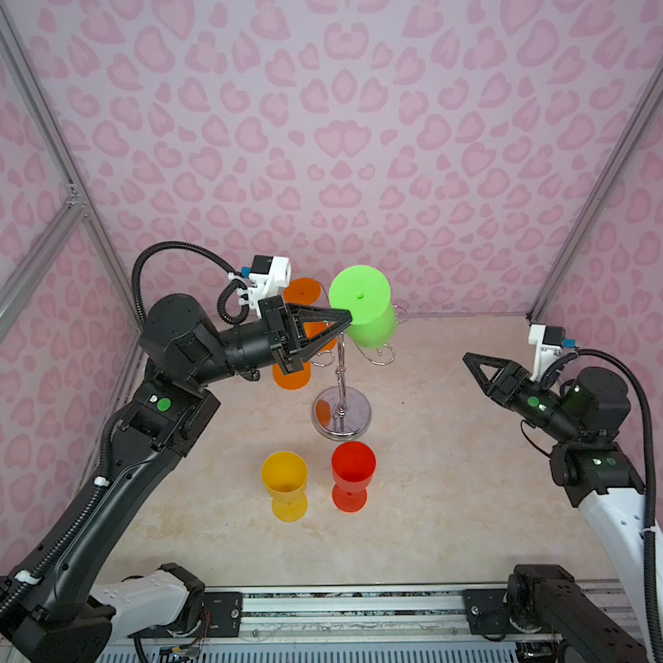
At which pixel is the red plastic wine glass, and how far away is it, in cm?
(353, 463), 77.1 cm
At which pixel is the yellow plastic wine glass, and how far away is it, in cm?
(285, 473), 80.8 cm
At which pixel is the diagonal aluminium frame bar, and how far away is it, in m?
(35, 263), 0.779 m
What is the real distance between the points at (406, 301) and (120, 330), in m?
0.828
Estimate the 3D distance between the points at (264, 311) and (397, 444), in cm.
62.8
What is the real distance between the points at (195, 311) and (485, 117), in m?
0.786
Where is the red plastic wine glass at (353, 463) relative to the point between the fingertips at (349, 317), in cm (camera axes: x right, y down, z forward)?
2.9, 25.0, 26.7
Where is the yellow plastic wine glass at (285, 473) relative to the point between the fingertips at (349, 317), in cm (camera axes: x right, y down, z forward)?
-10.1, 27.9, 30.3
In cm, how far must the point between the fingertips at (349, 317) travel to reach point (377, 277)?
6.0
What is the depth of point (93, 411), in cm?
103.4
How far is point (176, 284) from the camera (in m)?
1.170
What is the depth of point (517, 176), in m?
0.946
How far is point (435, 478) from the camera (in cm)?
91.8
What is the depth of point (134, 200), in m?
0.975
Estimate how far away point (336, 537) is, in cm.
83.7
